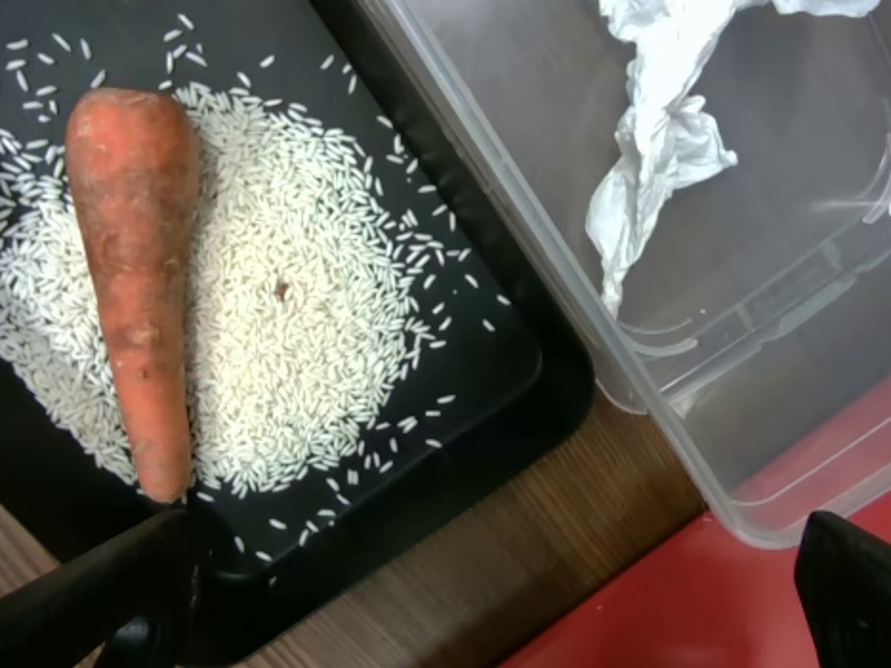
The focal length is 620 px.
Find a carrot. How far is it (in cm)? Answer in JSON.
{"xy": [130, 136], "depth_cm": 18.4}
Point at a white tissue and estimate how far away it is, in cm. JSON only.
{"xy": [668, 16], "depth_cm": 20.3}
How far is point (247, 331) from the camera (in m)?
0.231
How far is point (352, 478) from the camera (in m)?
0.254
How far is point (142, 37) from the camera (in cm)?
21.2
